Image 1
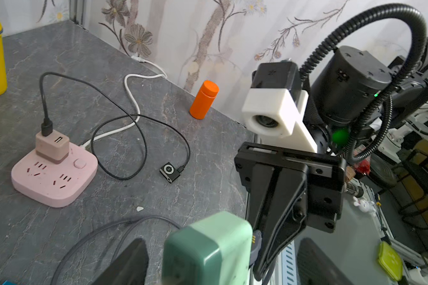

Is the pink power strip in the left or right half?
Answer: Left
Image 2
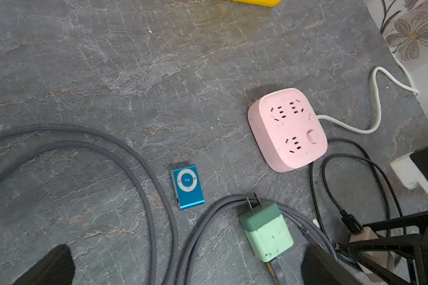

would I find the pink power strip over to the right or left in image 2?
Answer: Right
